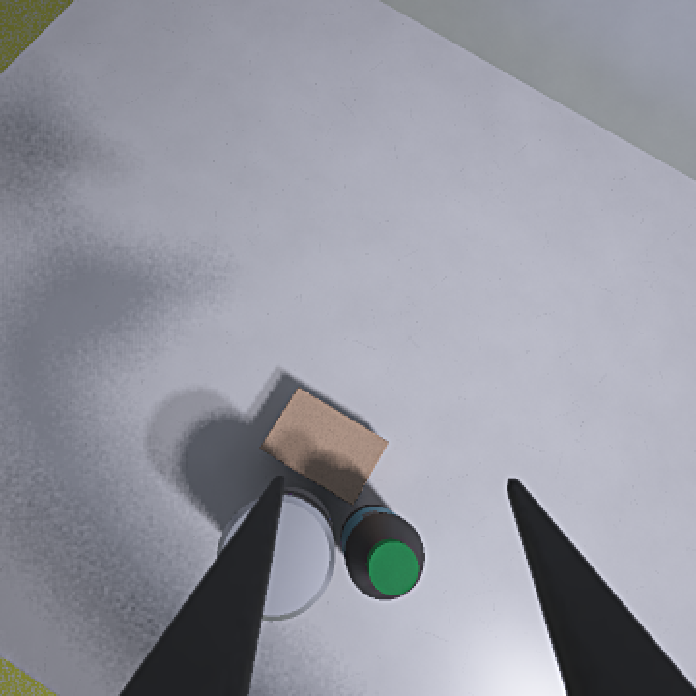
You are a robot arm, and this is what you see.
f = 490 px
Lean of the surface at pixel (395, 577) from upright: 90 degrees
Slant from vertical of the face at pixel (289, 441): 90 degrees
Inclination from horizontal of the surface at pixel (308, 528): 1 degree
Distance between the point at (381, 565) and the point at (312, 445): 13 cm
